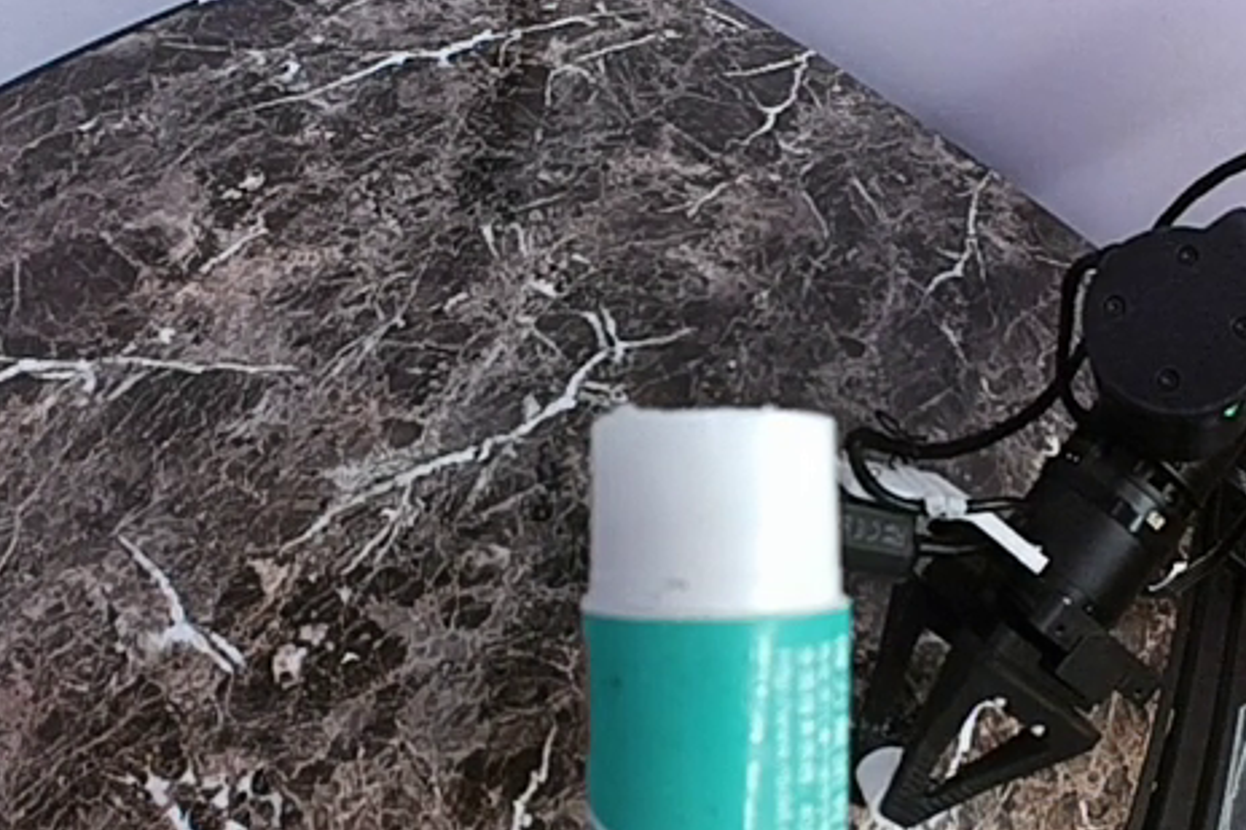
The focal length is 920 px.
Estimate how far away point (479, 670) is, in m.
0.323
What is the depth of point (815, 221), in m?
0.560
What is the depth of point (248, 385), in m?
0.358
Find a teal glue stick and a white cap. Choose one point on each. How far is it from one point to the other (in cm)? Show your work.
Teal glue stick: at (715, 613), depth ~ 7.0 cm
White cap: at (715, 503), depth ~ 7.2 cm
Difference in the image plane ~ 0.8 cm
Depth difference = 7.2 - 7.0 = 0.2 cm
Straight-line distance = sqrt(difference in the image plane**2 + depth difference**2) = sqrt(0.8**2 + 0.2**2) = 0.8 cm
